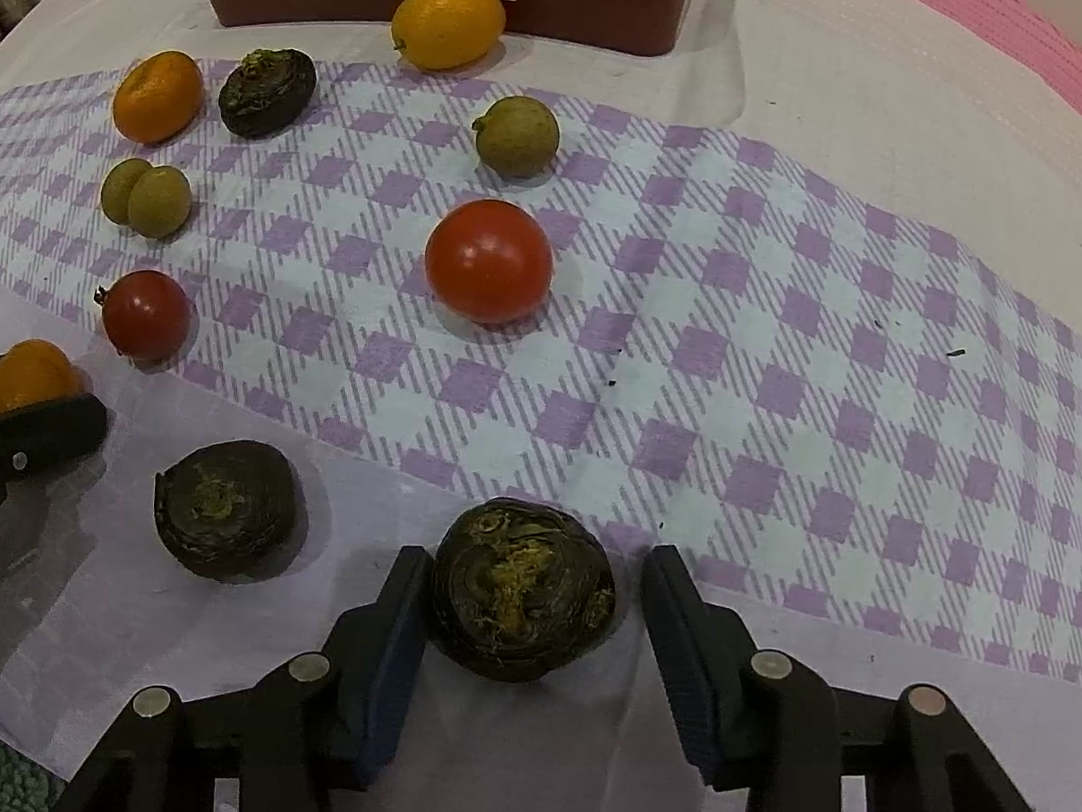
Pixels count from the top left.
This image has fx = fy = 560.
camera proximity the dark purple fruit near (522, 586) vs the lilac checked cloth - The dark purple fruit
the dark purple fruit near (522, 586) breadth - 1.5 inches
